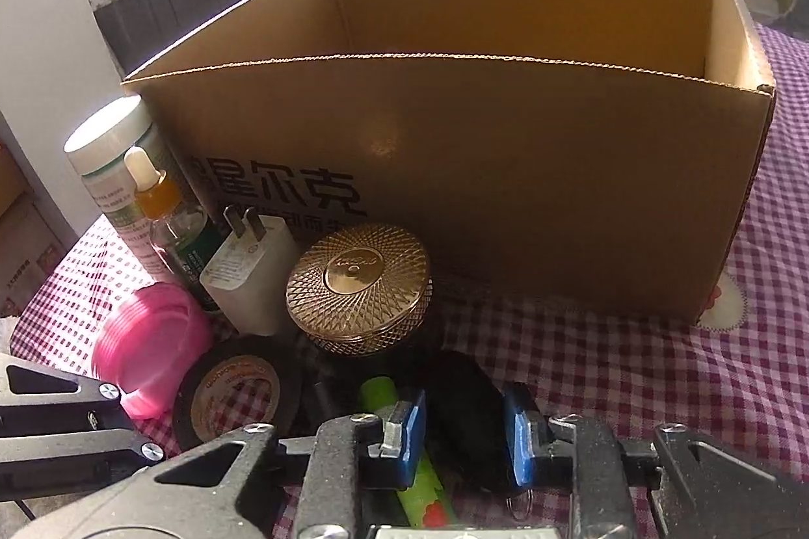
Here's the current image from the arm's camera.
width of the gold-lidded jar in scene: 5.2 cm.
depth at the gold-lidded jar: 16.4 cm.
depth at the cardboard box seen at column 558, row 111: 13.0 cm.
